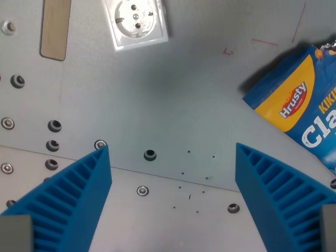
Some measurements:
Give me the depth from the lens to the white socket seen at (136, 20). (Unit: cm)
35.0 cm
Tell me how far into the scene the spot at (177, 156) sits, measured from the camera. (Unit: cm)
45.4 cm
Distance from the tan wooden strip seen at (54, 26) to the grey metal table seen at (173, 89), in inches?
6.4 in
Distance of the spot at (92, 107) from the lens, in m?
0.425 m
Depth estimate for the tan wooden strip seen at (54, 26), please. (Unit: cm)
38.4 cm
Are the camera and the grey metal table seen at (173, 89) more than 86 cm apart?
no
